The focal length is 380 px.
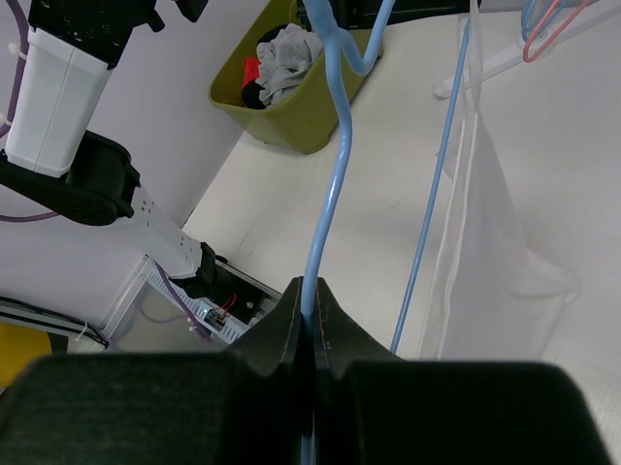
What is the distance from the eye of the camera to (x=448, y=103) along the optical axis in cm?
72.7

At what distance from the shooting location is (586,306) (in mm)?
483

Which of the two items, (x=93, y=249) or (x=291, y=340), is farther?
(x=93, y=249)

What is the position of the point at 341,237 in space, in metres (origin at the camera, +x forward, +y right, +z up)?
(0.707, 0.055, 0.000)

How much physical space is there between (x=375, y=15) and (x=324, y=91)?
1.636 feet

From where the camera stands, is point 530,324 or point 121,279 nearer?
point 530,324

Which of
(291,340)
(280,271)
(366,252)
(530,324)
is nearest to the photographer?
(291,340)

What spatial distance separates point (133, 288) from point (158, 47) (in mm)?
561

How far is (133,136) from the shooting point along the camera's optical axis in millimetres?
848

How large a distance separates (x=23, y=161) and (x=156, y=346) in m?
0.534

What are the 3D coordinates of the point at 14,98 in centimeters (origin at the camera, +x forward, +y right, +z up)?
(34.6, -27.5, 12.9)

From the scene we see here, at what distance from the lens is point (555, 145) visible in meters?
0.593

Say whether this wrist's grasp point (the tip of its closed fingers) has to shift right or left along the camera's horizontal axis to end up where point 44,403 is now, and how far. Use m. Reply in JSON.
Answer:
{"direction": "left", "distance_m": 0.021}

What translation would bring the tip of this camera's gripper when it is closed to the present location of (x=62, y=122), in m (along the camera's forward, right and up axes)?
(0.198, -0.229, 0.124)

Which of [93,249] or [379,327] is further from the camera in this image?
[93,249]

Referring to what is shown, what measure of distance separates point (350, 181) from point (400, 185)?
0.104 metres

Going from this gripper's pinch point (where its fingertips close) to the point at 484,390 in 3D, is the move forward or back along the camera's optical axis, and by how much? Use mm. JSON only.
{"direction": "back", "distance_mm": 118}

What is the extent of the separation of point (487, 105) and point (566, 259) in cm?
32.0

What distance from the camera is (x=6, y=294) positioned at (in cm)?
75.0

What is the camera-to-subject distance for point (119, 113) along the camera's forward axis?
0.812m

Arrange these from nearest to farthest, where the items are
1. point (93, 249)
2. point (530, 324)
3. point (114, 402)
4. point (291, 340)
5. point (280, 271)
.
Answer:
1. point (114, 402)
2. point (291, 340)
3. point (530, 324)
4. point (280, 271)
5. point (93, 249)

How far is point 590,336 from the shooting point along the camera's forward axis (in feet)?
1.536

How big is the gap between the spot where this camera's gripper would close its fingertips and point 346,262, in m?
0.535

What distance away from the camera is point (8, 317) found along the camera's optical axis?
74.1cm

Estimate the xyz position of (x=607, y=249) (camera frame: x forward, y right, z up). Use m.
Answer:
(0.500, 0.396, -0.016)

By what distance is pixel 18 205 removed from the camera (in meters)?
0.725

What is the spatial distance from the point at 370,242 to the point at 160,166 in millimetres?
561
